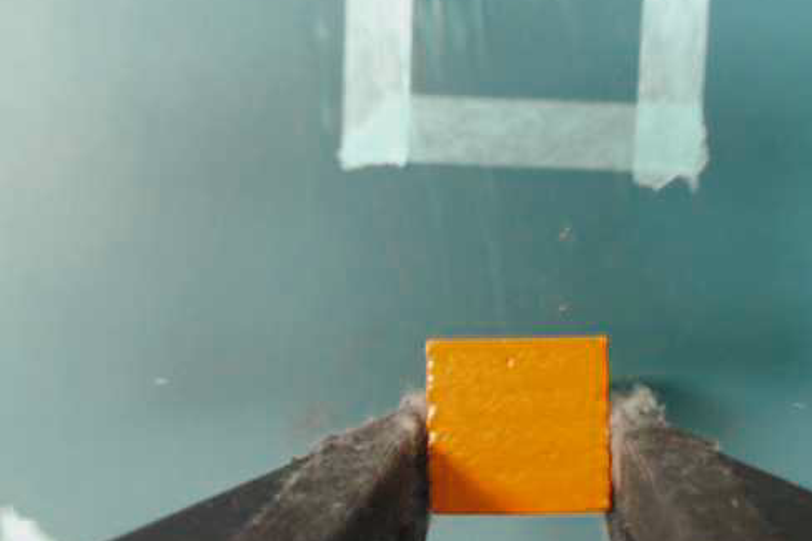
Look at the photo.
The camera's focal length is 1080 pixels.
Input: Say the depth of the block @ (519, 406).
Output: About 6.0 in
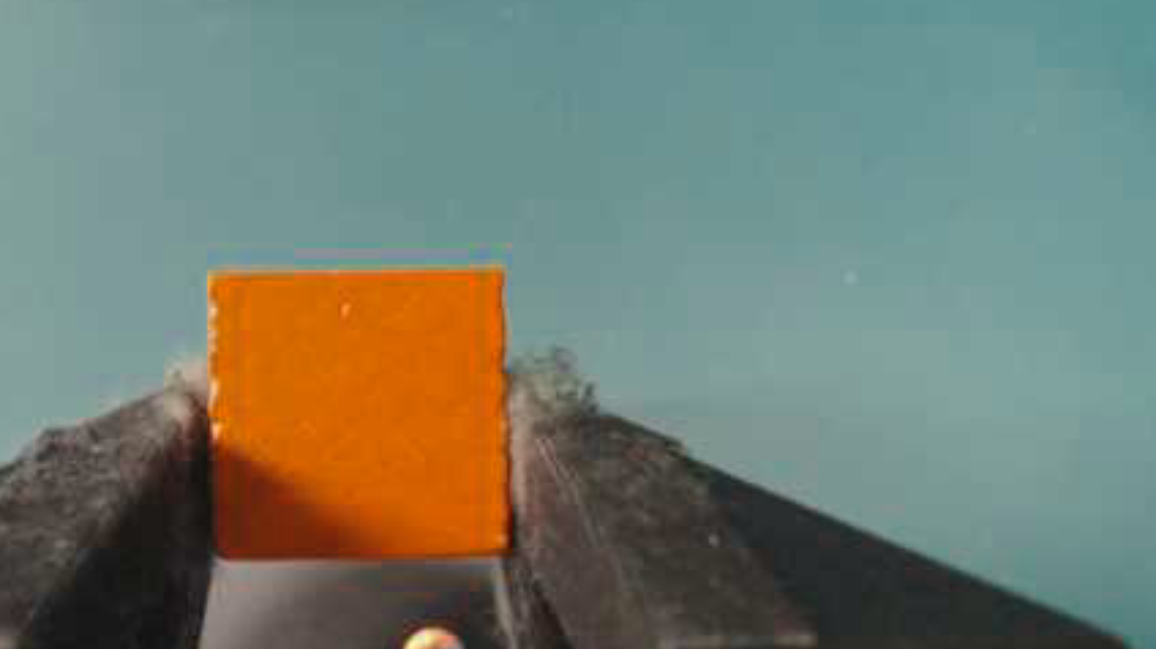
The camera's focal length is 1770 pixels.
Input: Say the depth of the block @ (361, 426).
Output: About 6.0 in
